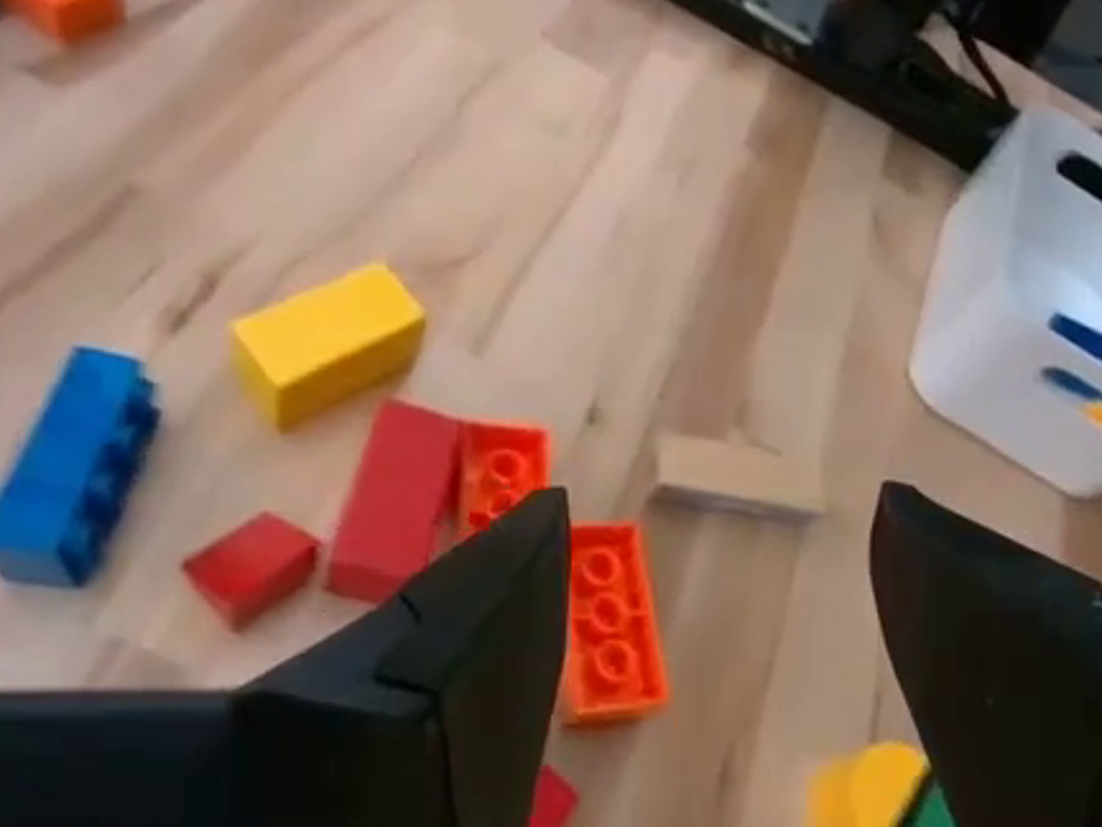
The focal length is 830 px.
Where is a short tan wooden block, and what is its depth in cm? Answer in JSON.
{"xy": [735, 478], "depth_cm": 33.8}
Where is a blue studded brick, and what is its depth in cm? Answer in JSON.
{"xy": [67, 465], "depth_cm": 23.1}
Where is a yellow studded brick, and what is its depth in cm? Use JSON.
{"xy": [330, 340], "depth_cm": 28.6}
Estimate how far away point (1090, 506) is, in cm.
43.1
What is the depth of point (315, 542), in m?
0.259
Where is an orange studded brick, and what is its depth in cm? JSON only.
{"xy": [605, 618], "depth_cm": 28.5}
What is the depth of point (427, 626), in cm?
6.8
